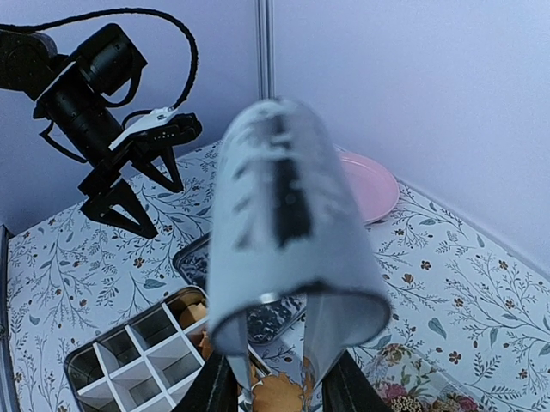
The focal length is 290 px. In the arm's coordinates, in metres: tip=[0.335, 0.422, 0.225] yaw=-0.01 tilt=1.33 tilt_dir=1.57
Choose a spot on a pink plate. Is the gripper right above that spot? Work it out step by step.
Pink plate: at (375, 186)
Spot straight below the gripper: below the picture
Gap right in the picture ≈ 0.170 m
Gap up in the picture ≈ 0.365 m
Picture right, in the arm's axes = (cos(yaw), sin(yaw)) = (cos(-0.01), sin(-0.01)) = (1.000, -0.010)
Picture up, in the arm's axes = (-sin(yaw), cos(yaw)) = (0.010, 1.000)
Move = gap right · picture right + gap up · picture up = 0.170 · (1.000, -0.010) + 0.365 · (0.010, 1.000) = (0.174, 0.363) m
Target = tip + move = (0.335, 0.422) + (0.174, 0.363) = (0.509, 0.785) m
Distance to move = √(0.174² + 0.363²) = 0.403 m
Lined up (within 0.02 m)? 0.403 ≥ 0.02, so no
